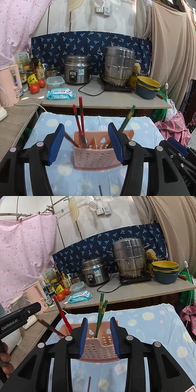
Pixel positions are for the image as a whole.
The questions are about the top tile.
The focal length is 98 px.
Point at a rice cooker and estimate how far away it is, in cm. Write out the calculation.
Pixel: (77, 71)
Edges: (64, 69), (90, 69)
Size in the image = 90 − 64 = 26 px
Real size ≈ 22.6 cm
Depth = focal length × real size ÷ size in the image = 98 × 22.6 ÷ 26 = 85.2 cm
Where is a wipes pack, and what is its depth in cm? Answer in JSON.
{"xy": [61, 93], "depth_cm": 63.9}
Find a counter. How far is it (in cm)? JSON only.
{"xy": [101, 100], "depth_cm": 66.3}
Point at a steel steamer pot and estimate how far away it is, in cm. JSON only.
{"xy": [119, 66], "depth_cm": 69.5}
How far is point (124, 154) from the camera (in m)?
0.07
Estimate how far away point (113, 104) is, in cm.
63.1
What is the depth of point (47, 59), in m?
1.04
